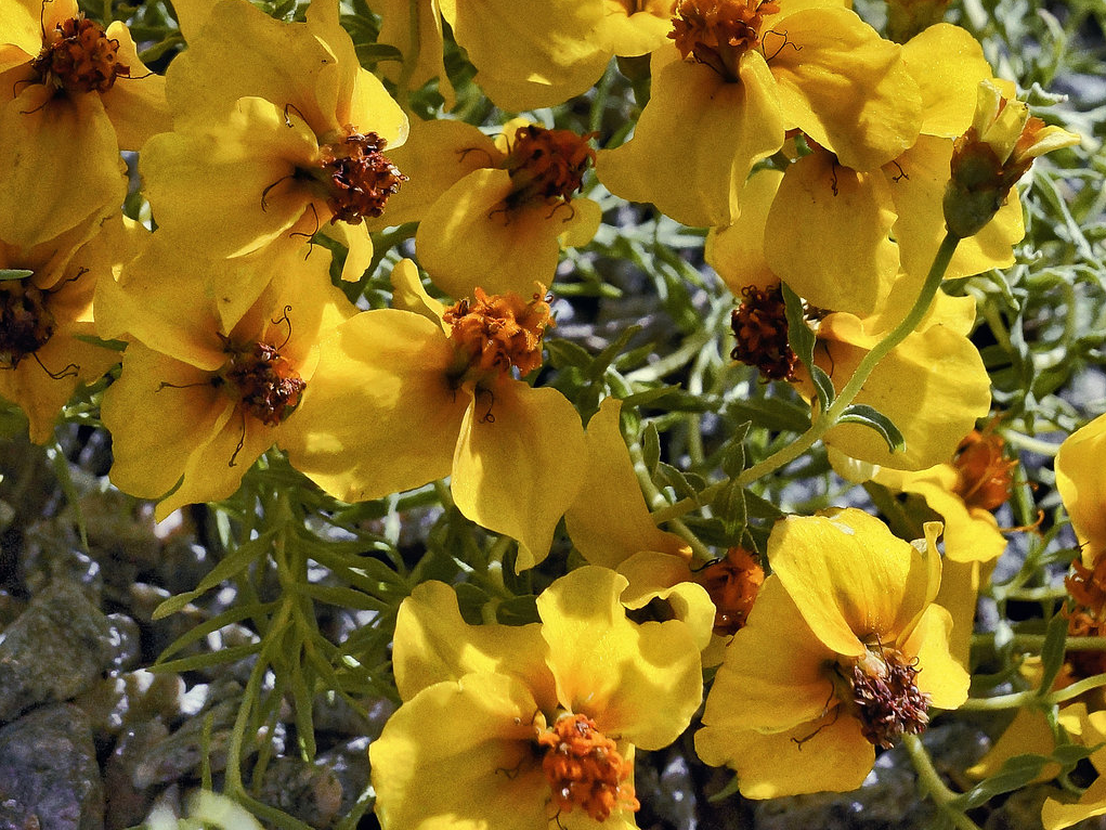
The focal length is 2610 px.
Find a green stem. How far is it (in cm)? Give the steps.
Location: (838, 401)
Endpoints: (654, 522), (957, 248)
Size in the image = sqrt((957 - 654)^2 + (522 - 248)^2) = 409 px
Real size ≈ 3.8 cm
Distance = focal length * real size / size in the image = 2610 * 3.8 / 409 = 24.2 cm
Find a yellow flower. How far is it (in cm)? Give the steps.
Location: (760, 89)
Endpoints: (601, 179), (868, 26)
Size in the image = sqrt((868 - 601)^2 + (179 - 26)^2) = 308 px
Real size ≈ 3.0 cm
Distance = focal length * real size / size in the image = 2610 * 3.0 / 308 = 25.4 cm
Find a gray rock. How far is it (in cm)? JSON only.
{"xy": [30, 661], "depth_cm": 28.4}
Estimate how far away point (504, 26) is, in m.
0.264
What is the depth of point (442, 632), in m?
0.248
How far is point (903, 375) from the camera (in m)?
0.261
